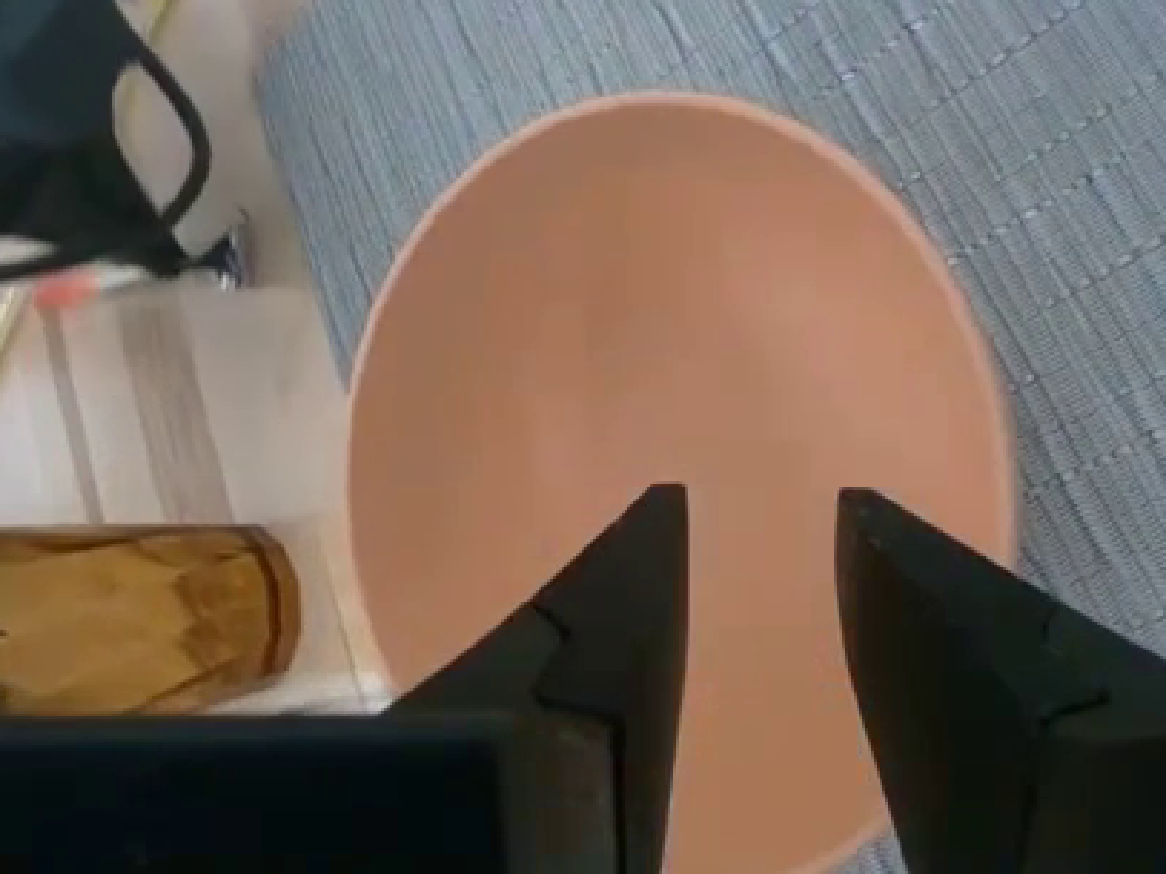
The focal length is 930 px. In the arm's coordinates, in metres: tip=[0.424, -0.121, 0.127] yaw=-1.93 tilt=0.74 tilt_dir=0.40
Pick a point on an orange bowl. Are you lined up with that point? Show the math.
Orange bowl: pixel (668, 316)
Going straight down, the gripper lands at: (1010, 517)
Error right in the image ≈ -0.076 m
Error up in the image ≈ 0.051 m
Image right, in the arm's axes = (cos(yaw), sin(yaw)) = (cos(-1.93), sin(-1.93)) = (-0.352, -0.936)
Image up, in the arm's axes = (-sin(yaw), cos(yaw)) = (0.936, -0.352)
Move = error right × image right + error up × image up = -0.076 × (-0.352, -0.936) + 0.051 × (0.936, -0.352) = (0.074, 0.053) m
Target = tip + move = (0.424, -0.121) + (0.074, 0.053) = (0.498, -0.068) m
Length of the move = √(0.074² + 0.053²) = 0.091 m
Lined up (within 0.02 m)? 0.091 ≥ 0.02, so no
